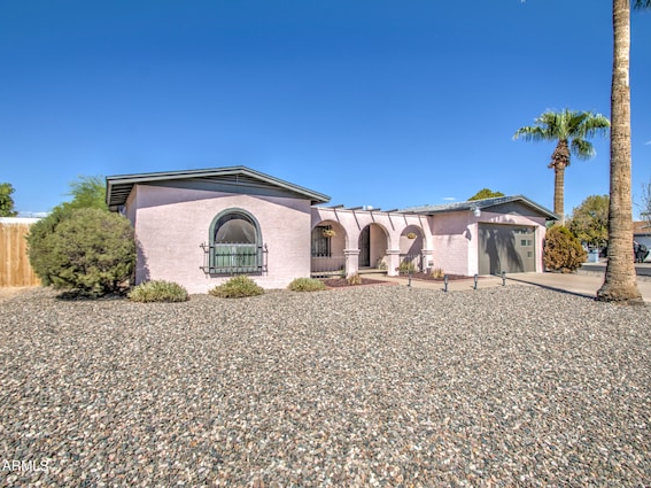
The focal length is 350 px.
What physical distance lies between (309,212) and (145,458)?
1061 cm

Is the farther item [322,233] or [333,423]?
[322,233]

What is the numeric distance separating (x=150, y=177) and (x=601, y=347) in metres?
11.1

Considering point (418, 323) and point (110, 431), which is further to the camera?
point (418, 323)

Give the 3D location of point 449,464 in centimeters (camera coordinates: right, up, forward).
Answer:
(97, -171, 268)

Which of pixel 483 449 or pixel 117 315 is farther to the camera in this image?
pixel 117 315

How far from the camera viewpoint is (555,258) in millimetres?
17964

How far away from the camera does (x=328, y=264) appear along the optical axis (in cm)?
1711

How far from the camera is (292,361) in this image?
15.7ft

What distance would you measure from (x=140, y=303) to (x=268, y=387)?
626 centimetres

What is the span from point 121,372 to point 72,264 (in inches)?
235

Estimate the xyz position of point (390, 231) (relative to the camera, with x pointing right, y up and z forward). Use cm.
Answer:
(305, 58, 1608)

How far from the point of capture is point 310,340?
5.72m

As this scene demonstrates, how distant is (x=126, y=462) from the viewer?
2689 mm

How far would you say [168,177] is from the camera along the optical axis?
10.3 metres

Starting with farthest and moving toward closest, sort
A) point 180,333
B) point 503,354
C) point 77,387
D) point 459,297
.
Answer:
point 459,297 → point 180,333 → point 503,354 → point 77,387

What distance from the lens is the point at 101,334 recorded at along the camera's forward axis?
5.96 meters

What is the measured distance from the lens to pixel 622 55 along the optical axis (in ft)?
29.6

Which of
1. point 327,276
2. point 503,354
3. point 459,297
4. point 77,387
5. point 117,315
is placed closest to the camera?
point 77,387

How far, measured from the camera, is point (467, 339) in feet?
19.3

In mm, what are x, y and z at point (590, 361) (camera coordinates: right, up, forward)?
(3826, -1690, 4915)

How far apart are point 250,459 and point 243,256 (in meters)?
9.26

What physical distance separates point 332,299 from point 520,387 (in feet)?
20.1
